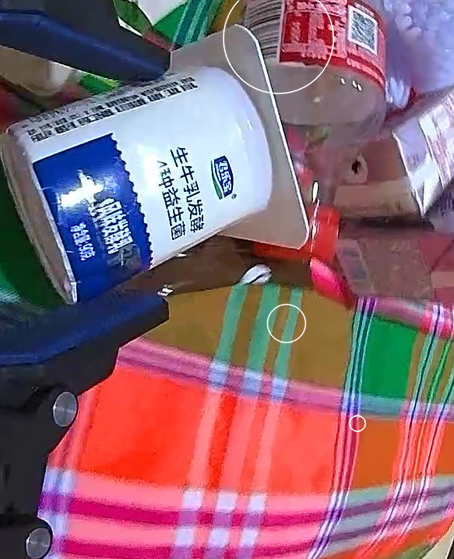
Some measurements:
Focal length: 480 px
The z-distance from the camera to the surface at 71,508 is 14.8 centimetres.
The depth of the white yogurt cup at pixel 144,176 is 10.1 centimetres.
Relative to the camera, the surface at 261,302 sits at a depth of 19.6 centimetres.
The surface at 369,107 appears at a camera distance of 15.8 centimetres.
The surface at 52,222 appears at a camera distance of 9.4 centimetres.
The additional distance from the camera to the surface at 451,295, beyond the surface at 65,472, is 3.9 centimetres.
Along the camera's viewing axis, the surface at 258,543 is 19.1 centimetres out.
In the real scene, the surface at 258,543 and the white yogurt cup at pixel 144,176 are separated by 16.9 centimetres, point to point.
